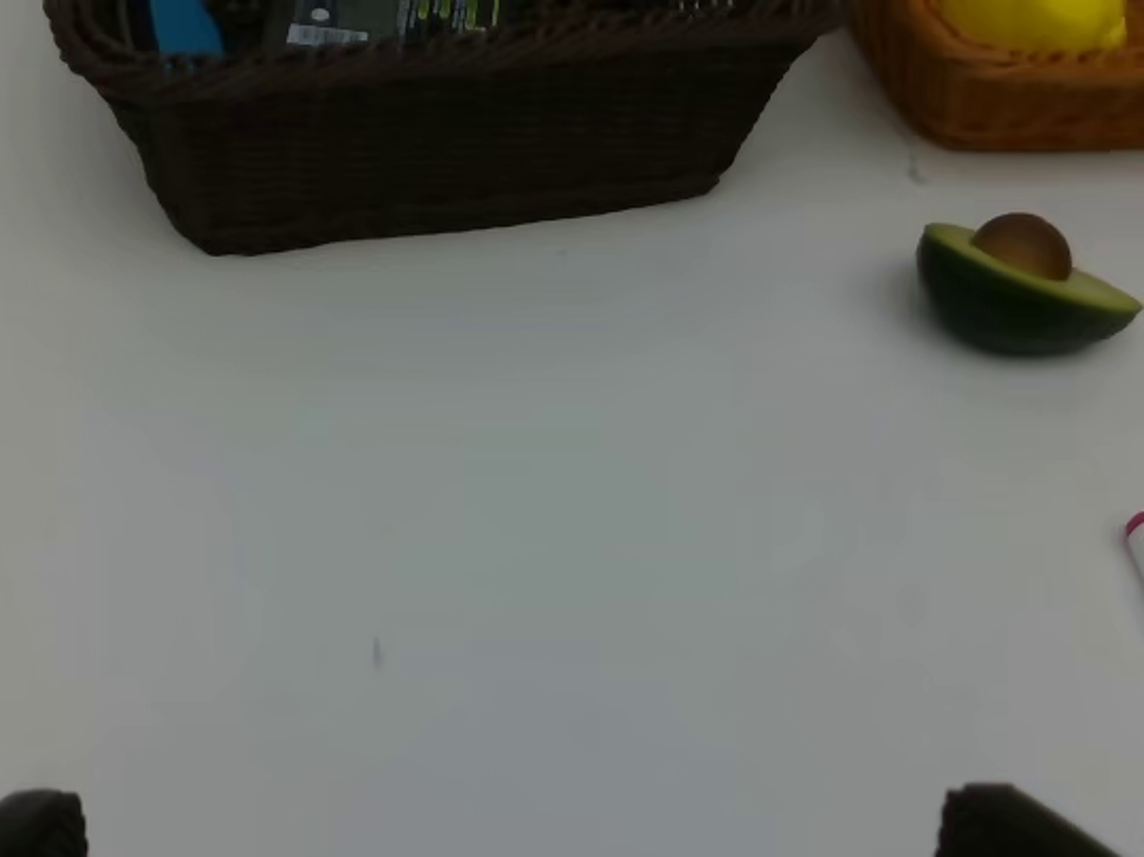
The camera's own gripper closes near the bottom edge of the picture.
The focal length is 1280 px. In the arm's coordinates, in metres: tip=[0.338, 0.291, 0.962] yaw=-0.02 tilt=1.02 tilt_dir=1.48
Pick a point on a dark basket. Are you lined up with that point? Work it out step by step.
Dark basket: at (421, 149)
Going straight down, the gripper lands: below the image
Error right in the image ~ 0.002 m
Error up in the image ~ 0.360 m
Image right, in the arm's axes = (cos(yaw), sin(yaw)) = (cos(-0.02), sin(-0.02)) = (1.000, -0.020)
Image up, in the arm's axes = (-sin(yaw), cos(yaw)) = (0.020, 1.000)
Move = error right * image right + error up * image up = 0.002 * (1.000, -0.020) + 0.360 * (0.020, 1.000) = (0.009, 0.360) m
Goal = tip + move = (0.338, 0.291) + (0.009, 0.360) = (0.347, 0.651) m
Distance to move = sqrt(0.009**2 + 0.360**2) = 0.360 m
Lined up (within 0.02 m)? 0.360 >= 0.02, so no
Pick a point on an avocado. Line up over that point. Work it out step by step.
Avocado: at (1024, 287)
Going straight down, the gripper lands: below the image
Error right in the image ~ 0.234 m
Error up in the image ~ 0.310 m
Image right, in the arm's axes = (cos(yaw), sin(yaw)) = (cos(-0.02), sin(-0.02)) = (1.000, -0.020)
Image up, in the arm's axes = (-sin(yaw), cos(yaw)) = (0.020, 1.000)
Move = error right * image right + error up * image up = 0.234 * (1.000, -0.020) + 0.310 * (0.020, 1.000) = (0.240, 0.305) m
Goal = tip + move = (0.338, 0.291) + (0.240, 0.305) = (0.578, 0.596) m
Distance to move = sqrt(0.240**2 + 0.305**2) = 0.388 m
Lined up before moving (within 0.02 m)? 0.388 >= 0.02, so no
